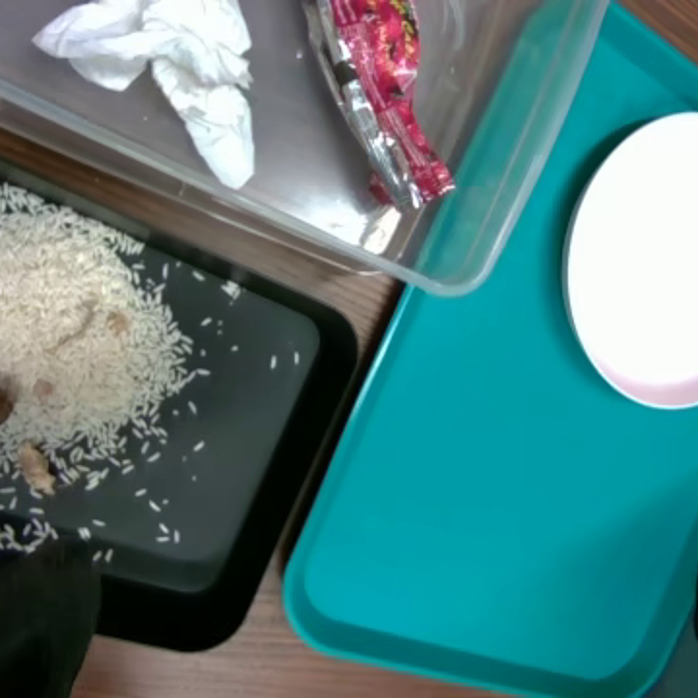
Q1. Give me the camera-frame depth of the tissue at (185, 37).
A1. 0.254 metres.

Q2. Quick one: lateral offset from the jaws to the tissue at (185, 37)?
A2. Left: 0.087 metres.

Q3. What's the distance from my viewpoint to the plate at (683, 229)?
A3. 0.413 metres.

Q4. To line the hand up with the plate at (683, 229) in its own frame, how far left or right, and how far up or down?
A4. Right: 0.186 metres and down: 0.038 metres.

